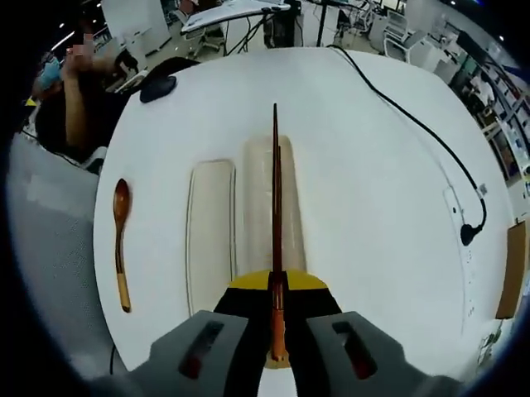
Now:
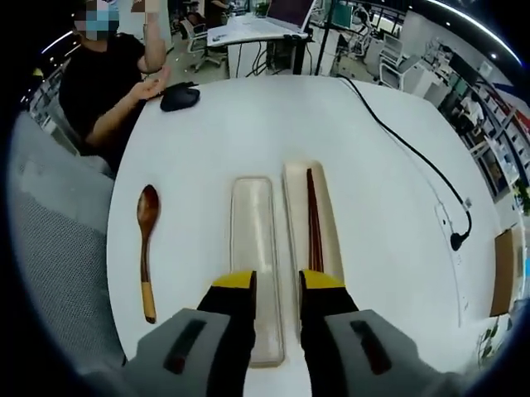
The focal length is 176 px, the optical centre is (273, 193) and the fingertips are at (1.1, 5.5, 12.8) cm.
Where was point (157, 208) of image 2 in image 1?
[128, 201]
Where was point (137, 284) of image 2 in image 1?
[115, 276]
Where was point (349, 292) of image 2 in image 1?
[331, 293]
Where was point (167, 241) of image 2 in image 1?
[139, 232]
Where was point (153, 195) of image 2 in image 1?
[125, 189]
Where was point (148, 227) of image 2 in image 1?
[121, 221]
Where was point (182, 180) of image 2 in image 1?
[151, 170]
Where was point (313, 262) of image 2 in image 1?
[275, 253]
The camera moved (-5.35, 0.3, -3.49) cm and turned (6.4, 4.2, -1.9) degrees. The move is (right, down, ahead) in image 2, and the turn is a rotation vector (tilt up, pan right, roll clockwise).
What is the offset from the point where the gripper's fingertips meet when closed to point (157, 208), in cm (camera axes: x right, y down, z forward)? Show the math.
Match in image 1: (128, 201)
Lens distortion: too large to triangulate
Depth by eye ≈ 19.3 cm
Right of the camera ≈ -15.1 cm
Down from the camera ≈ 1.9 cm
From the fingertips = (right, down, depth) - fingertips = (-15.1, 1.9, 19.3) - (1.1, 5.5, 12.8) = (-16.2, -3.6, 6.5) cm
Would the fingertips close on that exact spot? no
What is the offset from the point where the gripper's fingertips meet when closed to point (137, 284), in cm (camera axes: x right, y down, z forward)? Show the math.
Match in image 1: (115, 276)
Lens distortion: too large to triangulate
Depth by eye ≈ 15.0 cm
Right of the camera ≈ -17.4 cm
Down from the camera ≈ 11.7 cm
From the fingertips = (right, down, depth) - fingertips = (-17.4, 11.7, 15.0) - (1.1, 5.5, 12.8) = (-18.5, 6.2, 2.2) cm
Would the fingertips close on that exact spot? no
